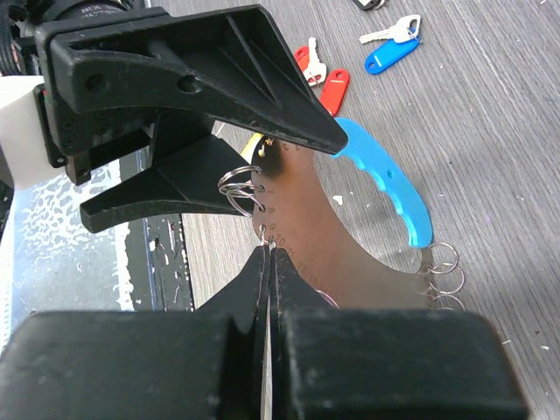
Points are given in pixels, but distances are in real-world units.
range the spot at pixel column 209, row 136 to the spot at pixel column 247, row 235 - 5.5 inches.
the spot at pixel column 231, row 158 depth value - 8.9 inches.
range to the spot at pixel column 213, row 201 - 7.9 inches.
proximity winner the spot at pixel column 247, row 235 vs the spot at pixel column 360, row 301 - The spot at pixel column 360, row 301.
camera depth of the spot at pixel column 114, row 59 - 4.4 inches.
depth of the spot at pixel column 276, row 270 - 4.4 inches.
distance from the spot at pixel column 231, row 158 to the spot at pixel column 360, row 301 - 4.7 inches.
